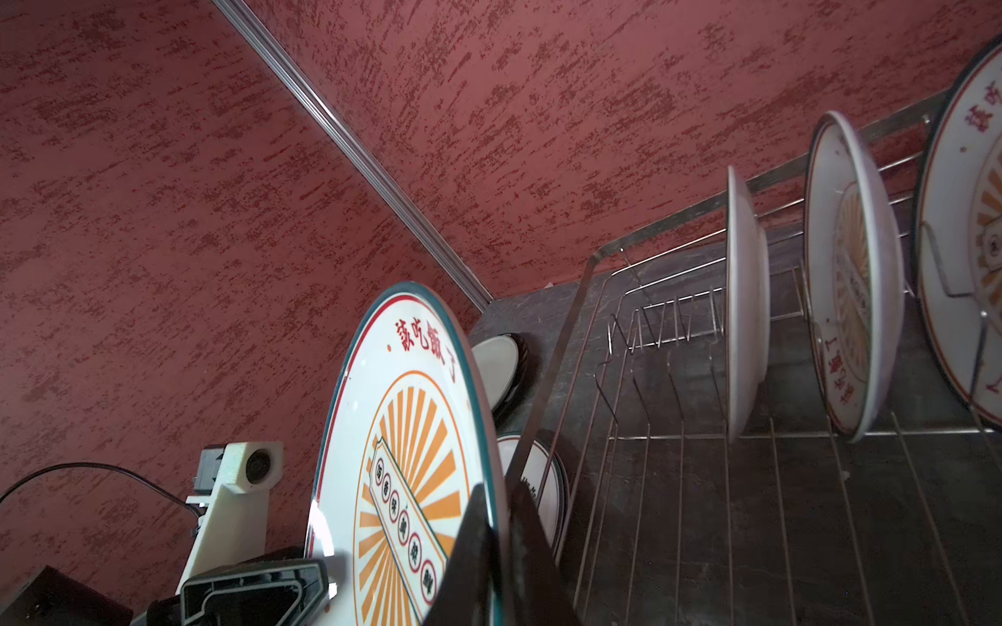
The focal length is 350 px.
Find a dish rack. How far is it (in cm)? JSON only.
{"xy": [798, 527], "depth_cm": 22.5}
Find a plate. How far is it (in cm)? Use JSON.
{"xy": [850, 240], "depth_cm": 21.4}
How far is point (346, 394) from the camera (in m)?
0.214
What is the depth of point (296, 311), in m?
0.687
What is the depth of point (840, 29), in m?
0.306
